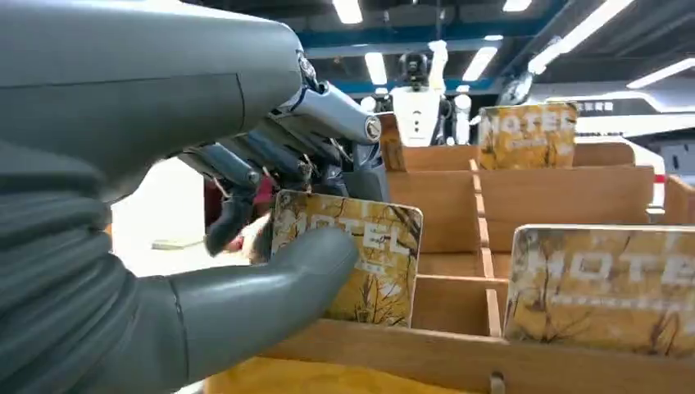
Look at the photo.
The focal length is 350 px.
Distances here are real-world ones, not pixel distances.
> Could you work out the distance between pixel 547,216 and pixel 506,223?
0.023 m
> what is distance of pixel 547,131 to the camera
0.197 m
> If you measured from the camera, how much farther would the box @ 566,193 be than pixel 551,249?
0.104 m
